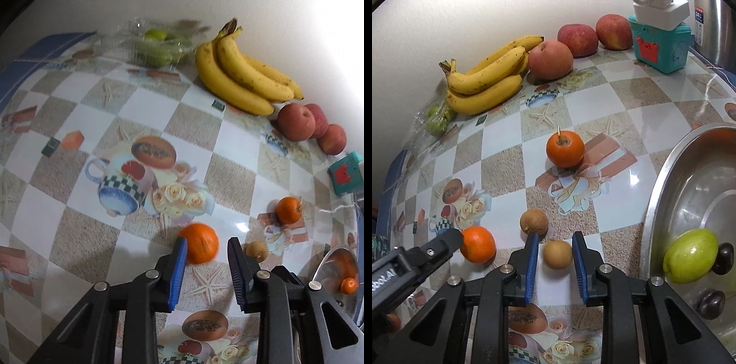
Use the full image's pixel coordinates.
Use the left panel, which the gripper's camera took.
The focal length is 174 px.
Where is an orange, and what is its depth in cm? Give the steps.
Position in the image: (200, 243)
Endpoints: (194, 223), (207, 263)
Apparent size = sqrt((207 - 194)^2 + (263 - 223)^2) = 42 px
Actual size ≈ 3.7 cm
Depth = focal length * actual size / apparent size = 174 * 3.7 / 42 = 15.3 cm
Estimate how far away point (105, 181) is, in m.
0.154
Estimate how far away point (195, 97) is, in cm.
22.9
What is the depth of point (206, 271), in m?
0.166
